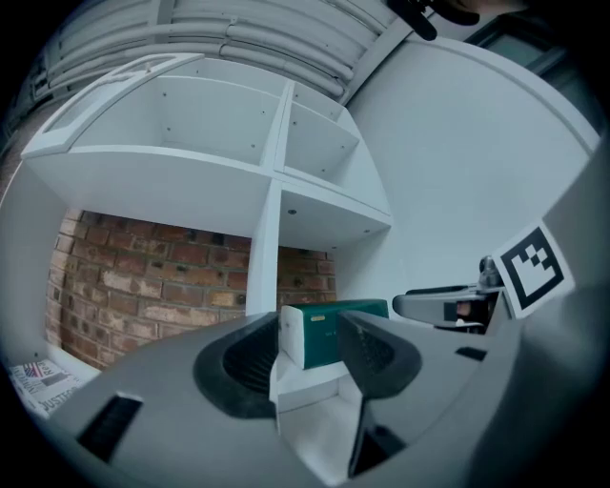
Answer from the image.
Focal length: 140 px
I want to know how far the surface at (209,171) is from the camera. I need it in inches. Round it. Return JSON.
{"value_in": 7}
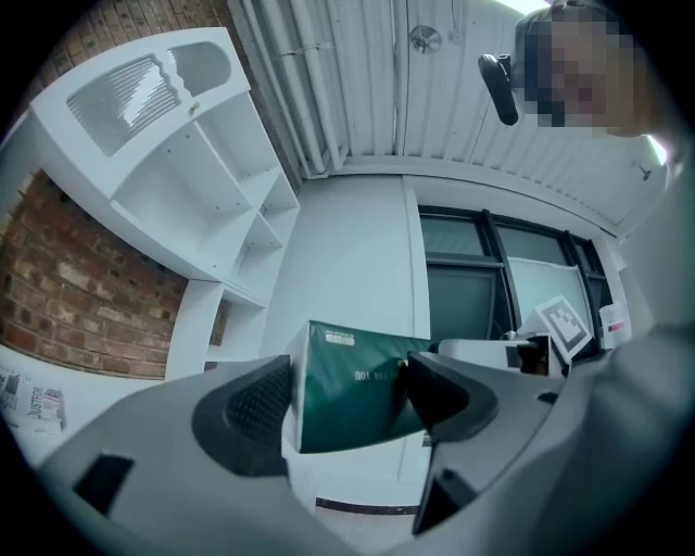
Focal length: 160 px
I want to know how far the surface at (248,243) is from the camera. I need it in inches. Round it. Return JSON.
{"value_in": 33}
